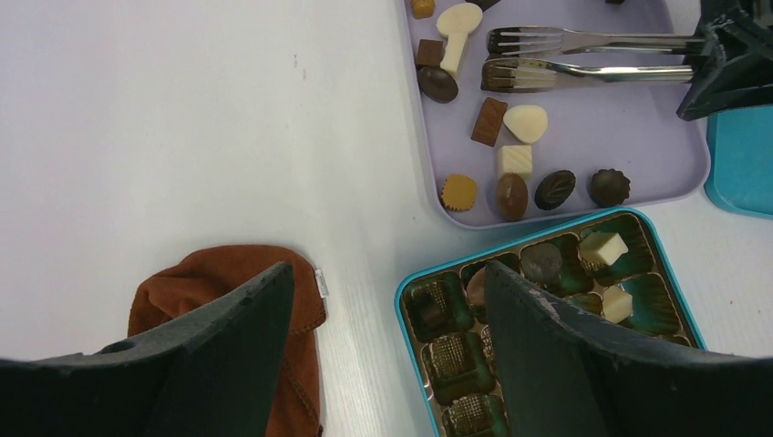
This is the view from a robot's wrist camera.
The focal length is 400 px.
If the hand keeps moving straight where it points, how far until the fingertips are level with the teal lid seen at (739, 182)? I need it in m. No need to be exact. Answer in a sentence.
The remaining forward travel before the fingers are even with the teal lid seen at (739, 182) is 0.14 m.
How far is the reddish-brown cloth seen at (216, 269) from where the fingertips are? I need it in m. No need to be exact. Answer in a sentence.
The reddish-brown cloth seen at (216, 269) lies roughly 0.22 m from the fingertips.
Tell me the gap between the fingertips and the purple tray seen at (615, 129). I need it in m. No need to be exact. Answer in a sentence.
The gap from the gripper tips to the purple tray seen at (615, 129) is around 0.27 m.
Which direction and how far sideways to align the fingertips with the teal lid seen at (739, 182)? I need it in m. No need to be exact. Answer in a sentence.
Relative to the jaws, the side-to-side position of the teal lid seen at (739, 182) is 0.28 m right.
